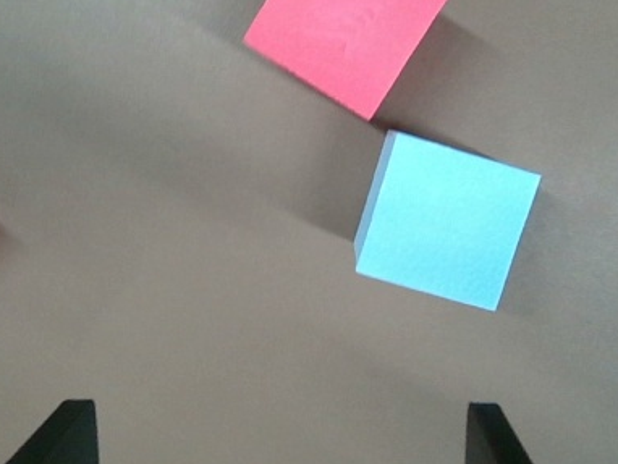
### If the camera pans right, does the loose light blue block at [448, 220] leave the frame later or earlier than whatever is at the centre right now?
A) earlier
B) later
B

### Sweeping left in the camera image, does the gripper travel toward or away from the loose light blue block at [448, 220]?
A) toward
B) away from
B

